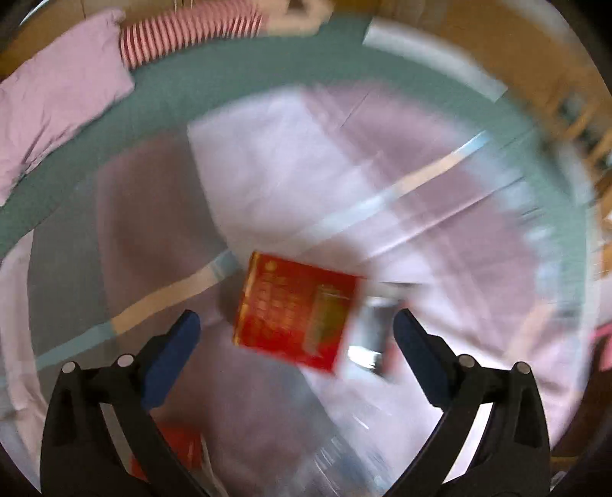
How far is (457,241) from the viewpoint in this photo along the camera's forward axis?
7.12 inches

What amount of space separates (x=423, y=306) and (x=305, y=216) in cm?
11.4

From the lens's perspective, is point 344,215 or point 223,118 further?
point 223,118

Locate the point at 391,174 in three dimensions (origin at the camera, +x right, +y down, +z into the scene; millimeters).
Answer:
(93, -70, 210)

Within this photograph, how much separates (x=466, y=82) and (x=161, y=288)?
33.25 inches

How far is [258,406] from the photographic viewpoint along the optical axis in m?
0.123

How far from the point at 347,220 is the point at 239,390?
148 millimetres

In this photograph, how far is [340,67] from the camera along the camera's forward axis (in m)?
0.334

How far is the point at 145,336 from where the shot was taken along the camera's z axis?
0.447 ft

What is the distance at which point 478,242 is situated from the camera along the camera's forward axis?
181 millimetres

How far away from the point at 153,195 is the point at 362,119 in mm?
242

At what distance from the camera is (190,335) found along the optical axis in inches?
3.74

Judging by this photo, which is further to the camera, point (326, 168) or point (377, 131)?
point (377, 131)

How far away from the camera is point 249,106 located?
253mm

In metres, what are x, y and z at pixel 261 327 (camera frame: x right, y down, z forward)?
(-0.019, 0.044, 0.121)

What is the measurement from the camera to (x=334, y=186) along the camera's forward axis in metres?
0.198

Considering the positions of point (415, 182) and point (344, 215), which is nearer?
point (344, 215)

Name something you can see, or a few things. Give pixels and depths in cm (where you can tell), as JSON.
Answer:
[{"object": "red box", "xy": [296, 312], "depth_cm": 12.0}, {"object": "green sheet", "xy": [267, 69], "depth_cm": 31.9}, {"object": "striped cushion", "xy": [191, 32]}, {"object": "pink pillow", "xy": [50, 103]}, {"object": "blurred silver wrapper", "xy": [373, 328], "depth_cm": 14.6}]
